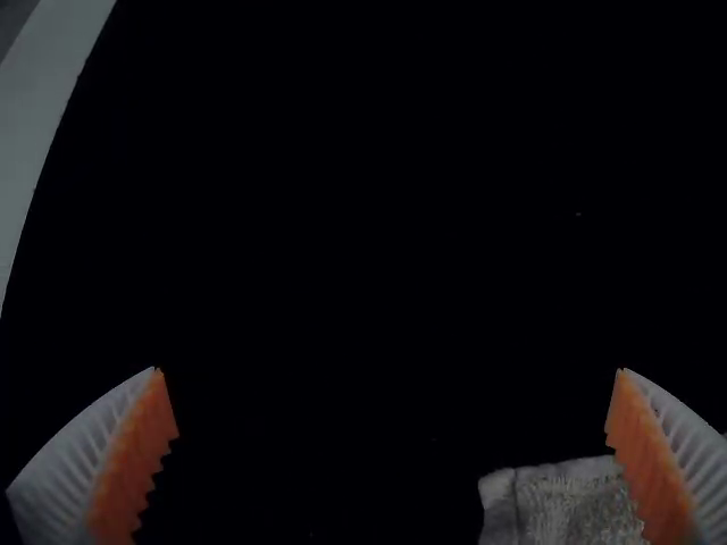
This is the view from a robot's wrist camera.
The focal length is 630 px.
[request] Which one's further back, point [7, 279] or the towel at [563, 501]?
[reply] point [7, 279]
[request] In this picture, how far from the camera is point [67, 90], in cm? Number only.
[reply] 43.6
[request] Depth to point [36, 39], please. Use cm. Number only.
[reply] 53.9
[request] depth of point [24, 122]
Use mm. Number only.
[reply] 437
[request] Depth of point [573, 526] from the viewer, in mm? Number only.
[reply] 186
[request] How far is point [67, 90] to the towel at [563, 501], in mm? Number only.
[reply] 478
